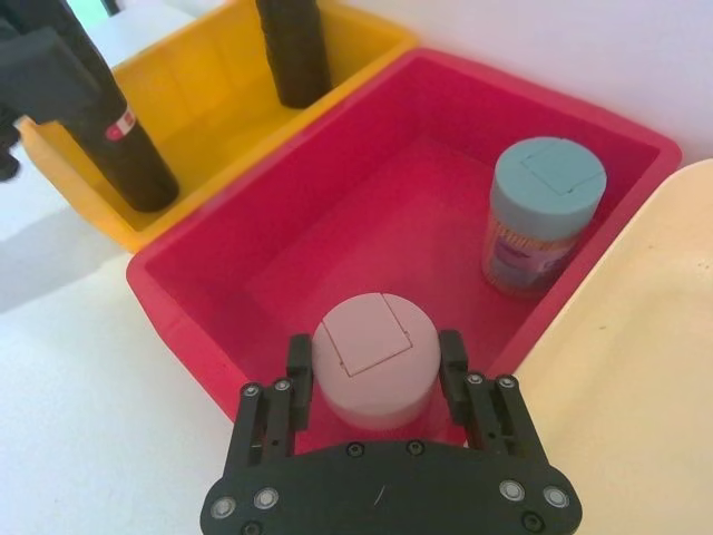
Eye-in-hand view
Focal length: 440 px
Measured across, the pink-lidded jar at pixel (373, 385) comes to 4cm.
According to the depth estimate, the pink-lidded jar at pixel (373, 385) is 14cm from the camera.
